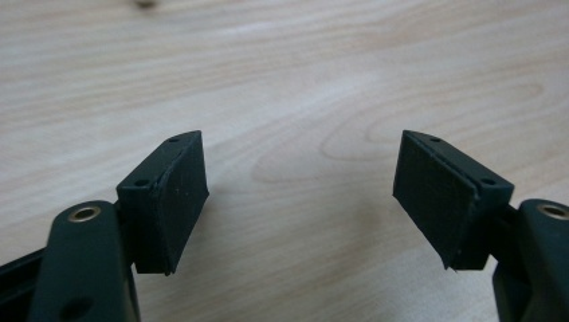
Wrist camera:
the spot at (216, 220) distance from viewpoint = 139 mm.
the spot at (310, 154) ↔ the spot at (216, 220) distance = 59 mm.
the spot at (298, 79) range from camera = 171 mm.
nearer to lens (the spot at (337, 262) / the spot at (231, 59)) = The spot at (337, 262).
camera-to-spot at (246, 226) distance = 140 mm.
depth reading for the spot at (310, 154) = 156 mm.
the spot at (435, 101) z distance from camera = 178 mm.
